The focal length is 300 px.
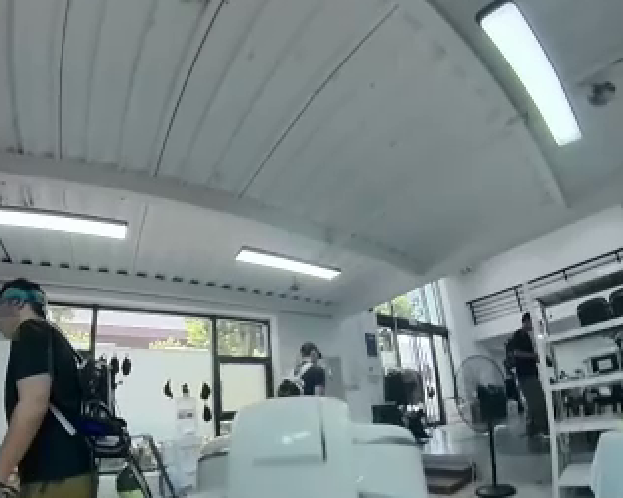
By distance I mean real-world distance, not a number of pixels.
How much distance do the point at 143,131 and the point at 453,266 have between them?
355.1cm

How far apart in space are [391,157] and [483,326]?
4838 mm

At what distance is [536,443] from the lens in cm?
295.5

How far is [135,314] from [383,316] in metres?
4.13

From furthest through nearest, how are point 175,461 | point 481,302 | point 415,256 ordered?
1. point 481,302
2. point 415,256
3. point 175,461

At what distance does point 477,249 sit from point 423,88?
2205 mm

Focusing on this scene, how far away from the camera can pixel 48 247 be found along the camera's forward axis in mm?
2683

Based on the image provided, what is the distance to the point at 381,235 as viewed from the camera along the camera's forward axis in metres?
3.33

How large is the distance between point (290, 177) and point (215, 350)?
2801mm

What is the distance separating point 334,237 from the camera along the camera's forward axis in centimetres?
317.0

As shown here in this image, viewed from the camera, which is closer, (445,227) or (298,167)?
(298,167)

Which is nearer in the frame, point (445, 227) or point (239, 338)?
point (445, 227)

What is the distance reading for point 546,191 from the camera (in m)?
2.68

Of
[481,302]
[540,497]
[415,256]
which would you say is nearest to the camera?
[540,497]

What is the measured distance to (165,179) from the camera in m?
2.31

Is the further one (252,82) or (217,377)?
(217,377)

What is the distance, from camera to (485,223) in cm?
318.4

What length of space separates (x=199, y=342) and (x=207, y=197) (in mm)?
2417

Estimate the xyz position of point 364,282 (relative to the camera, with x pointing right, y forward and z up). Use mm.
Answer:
(776, 4416, -477)

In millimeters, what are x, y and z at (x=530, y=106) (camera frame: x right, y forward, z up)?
(1430, 1813, 1051)

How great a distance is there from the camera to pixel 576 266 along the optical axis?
5.46m

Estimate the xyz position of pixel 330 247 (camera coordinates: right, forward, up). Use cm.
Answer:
(19.7, 323.0, 2.5)

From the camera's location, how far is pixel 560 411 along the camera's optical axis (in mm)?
2074
